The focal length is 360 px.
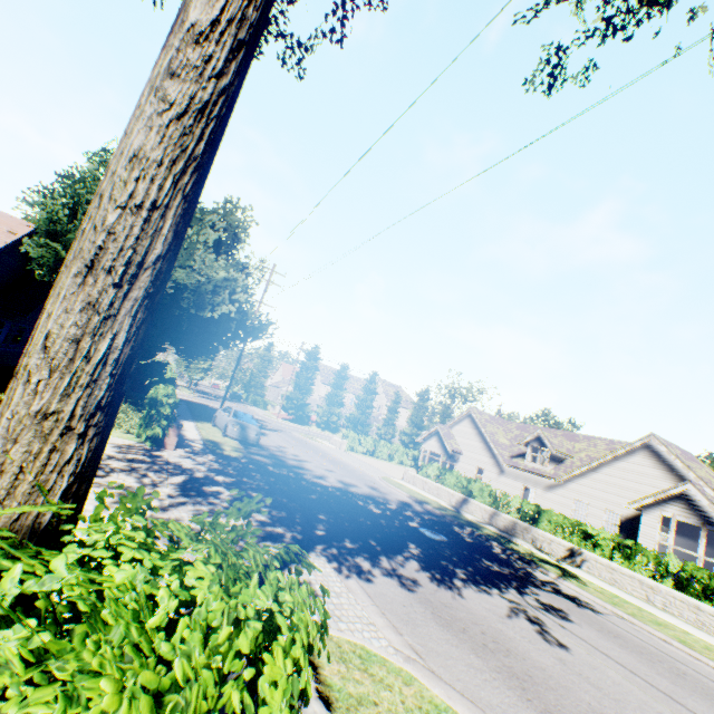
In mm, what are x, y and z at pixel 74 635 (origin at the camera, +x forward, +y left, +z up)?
(1333, 1056, -1039)

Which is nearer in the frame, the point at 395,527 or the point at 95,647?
the point at 95,647

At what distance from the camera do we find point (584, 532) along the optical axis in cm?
1545

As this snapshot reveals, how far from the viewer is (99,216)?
204 cm

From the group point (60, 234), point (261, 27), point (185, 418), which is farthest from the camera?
point (185, 418)

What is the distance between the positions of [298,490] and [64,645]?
12.6 metres

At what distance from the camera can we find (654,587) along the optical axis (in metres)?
12.6

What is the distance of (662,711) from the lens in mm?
5961

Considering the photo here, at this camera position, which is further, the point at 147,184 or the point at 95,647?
the point at 147,184

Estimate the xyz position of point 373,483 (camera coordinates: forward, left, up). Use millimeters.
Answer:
(20422, -925, -7243)

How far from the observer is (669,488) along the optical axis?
19578mm

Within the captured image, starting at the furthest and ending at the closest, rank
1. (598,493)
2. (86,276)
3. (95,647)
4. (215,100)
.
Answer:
(598,493), (215,100), (86,276), (95,647)

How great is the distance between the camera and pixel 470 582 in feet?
30.0

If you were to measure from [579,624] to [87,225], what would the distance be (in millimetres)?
12104

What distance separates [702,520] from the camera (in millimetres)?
18516

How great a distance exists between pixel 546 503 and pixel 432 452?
13501mm

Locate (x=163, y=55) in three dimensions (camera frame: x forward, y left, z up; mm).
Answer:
(2197, 1191, 1857)

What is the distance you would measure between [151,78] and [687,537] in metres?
39.0

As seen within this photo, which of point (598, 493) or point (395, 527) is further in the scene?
point (598, 493)

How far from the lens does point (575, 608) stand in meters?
9.80

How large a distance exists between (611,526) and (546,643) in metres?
31.6

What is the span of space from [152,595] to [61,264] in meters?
20.8

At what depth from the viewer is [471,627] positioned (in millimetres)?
6758
